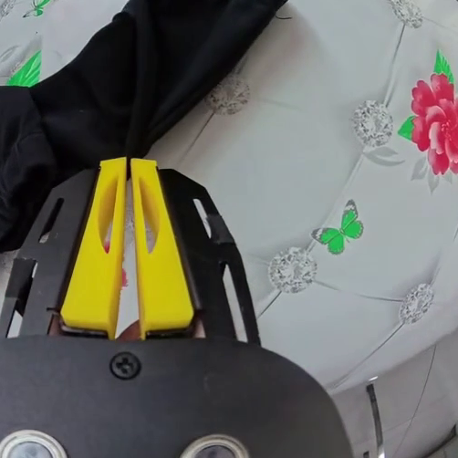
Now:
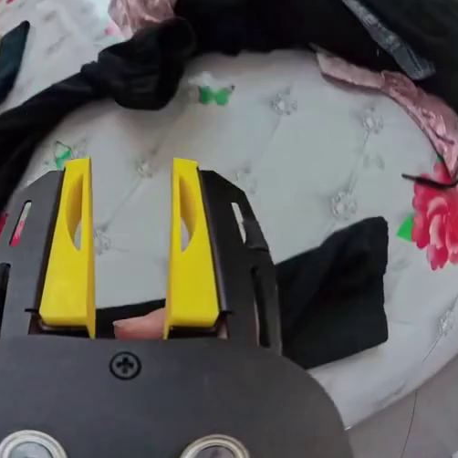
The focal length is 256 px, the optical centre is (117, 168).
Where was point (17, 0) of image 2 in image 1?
out of view
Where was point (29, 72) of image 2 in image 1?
out of view
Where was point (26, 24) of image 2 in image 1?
out of view
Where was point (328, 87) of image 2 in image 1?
out of view
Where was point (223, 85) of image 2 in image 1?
out of view
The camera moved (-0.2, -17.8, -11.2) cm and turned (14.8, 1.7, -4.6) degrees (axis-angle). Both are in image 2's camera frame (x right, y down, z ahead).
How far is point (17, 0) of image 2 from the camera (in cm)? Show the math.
In image 1: out of view, so can't triangulate
Estimated depth: about 102.1 cm
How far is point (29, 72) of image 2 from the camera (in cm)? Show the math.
In image 1: out of view, so can't triangulate
Estimated depth: about 74.4 cm
